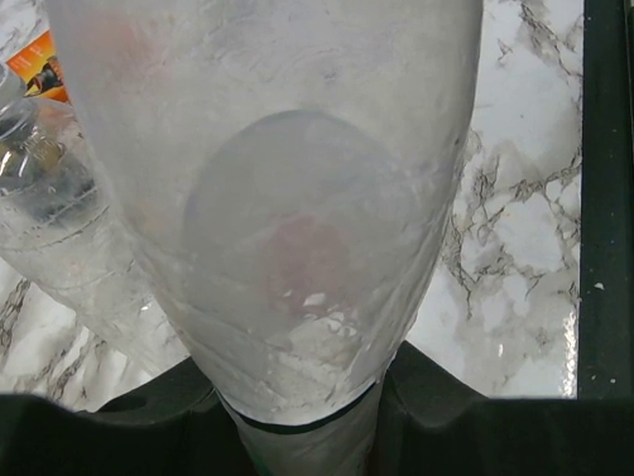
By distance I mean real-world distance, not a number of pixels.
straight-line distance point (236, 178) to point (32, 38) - 63.5cm
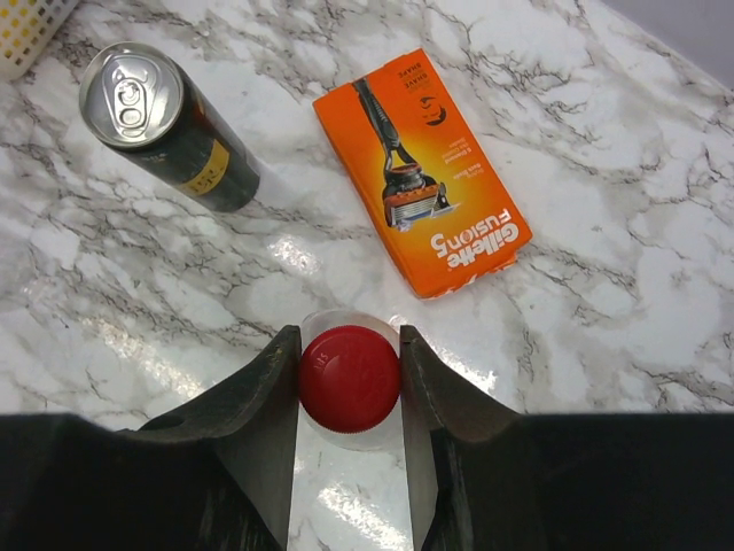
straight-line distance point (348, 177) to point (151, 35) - 21.2cm
